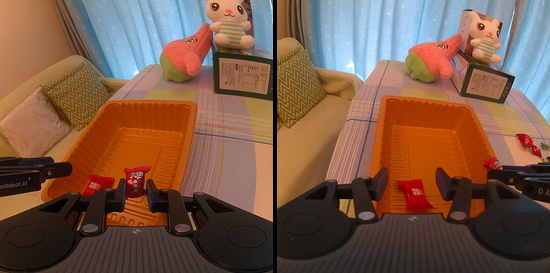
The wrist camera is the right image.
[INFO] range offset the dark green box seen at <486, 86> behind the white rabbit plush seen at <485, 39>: 0.087 m.
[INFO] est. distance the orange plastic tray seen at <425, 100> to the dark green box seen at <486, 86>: 0.295 m.
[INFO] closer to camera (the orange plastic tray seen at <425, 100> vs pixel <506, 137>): The orange plastic tray seen at <425, 100>.
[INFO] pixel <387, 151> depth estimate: 0.270 m.
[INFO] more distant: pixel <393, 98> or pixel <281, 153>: Pixel <281, 153>.
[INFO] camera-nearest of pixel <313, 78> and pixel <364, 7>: Pixel <364, 7>.
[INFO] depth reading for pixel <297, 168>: 0.580 m.
